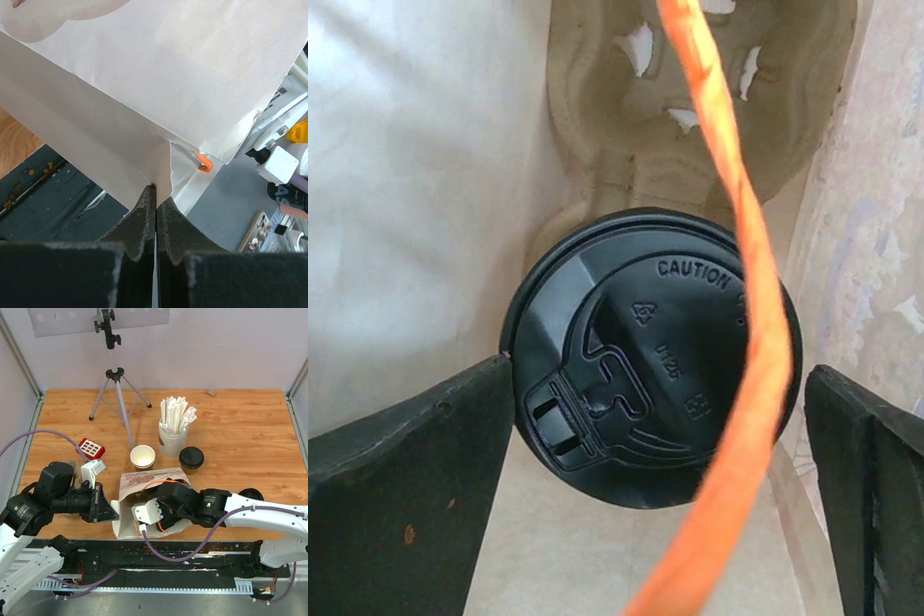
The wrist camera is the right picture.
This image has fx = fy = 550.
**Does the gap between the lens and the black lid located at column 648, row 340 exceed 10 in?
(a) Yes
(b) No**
b

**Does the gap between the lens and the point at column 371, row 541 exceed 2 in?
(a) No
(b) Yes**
b

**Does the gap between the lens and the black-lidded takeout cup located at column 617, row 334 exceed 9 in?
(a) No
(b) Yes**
a

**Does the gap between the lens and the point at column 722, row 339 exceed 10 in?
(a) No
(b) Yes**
a

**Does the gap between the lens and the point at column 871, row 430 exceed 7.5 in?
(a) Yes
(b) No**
b

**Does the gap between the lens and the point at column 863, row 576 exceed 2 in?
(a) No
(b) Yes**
b

